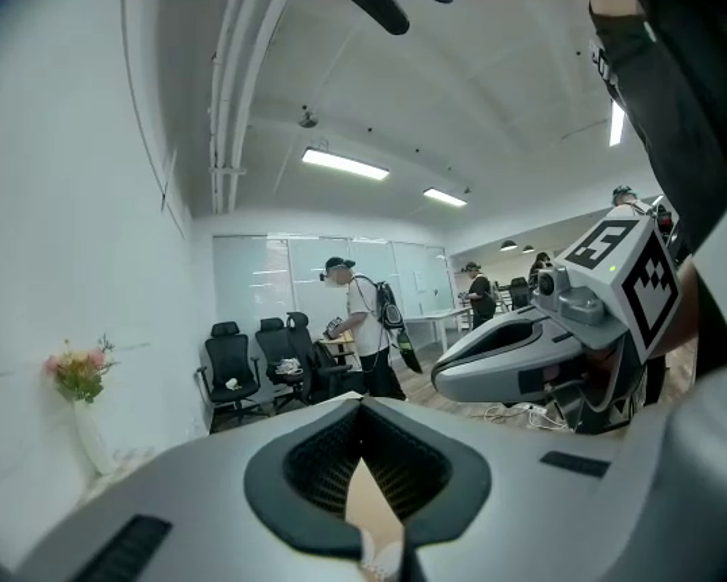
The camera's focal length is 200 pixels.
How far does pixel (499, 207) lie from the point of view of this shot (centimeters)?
436.6
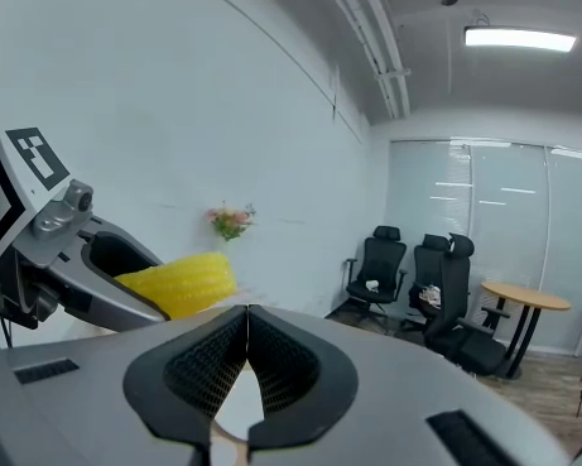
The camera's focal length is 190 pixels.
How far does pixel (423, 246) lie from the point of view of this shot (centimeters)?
221.6
